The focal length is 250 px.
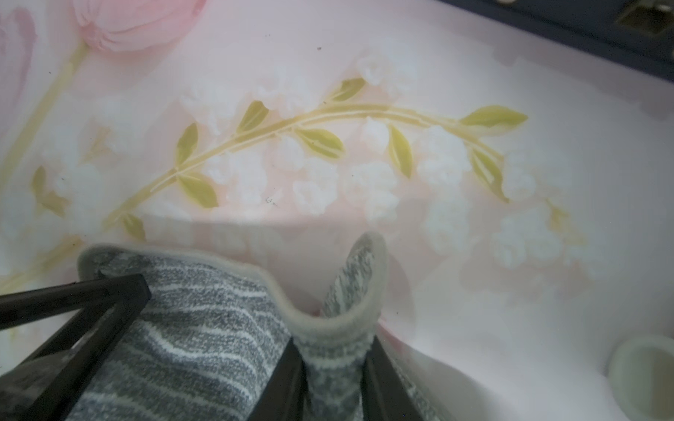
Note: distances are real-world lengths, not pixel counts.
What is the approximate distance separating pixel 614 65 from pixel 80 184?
309 mm

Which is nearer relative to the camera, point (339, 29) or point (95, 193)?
point (339, 29)

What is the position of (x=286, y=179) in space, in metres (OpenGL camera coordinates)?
(-0.029, 0.017, -0.141)

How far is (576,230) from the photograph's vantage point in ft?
0.40

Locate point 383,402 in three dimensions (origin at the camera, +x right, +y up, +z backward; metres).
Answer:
(0.011, -0.044, -0.064)

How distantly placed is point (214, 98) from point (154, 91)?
4.3 cm

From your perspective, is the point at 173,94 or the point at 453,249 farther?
the point at 173,94

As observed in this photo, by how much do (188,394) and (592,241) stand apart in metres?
0.22

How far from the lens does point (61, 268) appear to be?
16.1 centimetres

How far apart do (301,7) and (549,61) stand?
0.13 meters

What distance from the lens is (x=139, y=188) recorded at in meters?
0.15

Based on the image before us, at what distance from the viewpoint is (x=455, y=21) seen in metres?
0.13

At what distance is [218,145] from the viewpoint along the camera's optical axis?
147mm

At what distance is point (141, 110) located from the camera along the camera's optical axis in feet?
0.51

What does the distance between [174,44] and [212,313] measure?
0.15 meters

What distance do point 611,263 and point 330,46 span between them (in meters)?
0.17

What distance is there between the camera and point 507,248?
0.416ft

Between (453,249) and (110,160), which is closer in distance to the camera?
(453,249)

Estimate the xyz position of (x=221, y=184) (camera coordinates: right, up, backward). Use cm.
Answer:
(-6.9, 1.5, -14.6)

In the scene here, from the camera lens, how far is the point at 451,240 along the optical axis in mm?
130

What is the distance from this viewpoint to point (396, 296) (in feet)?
0.44
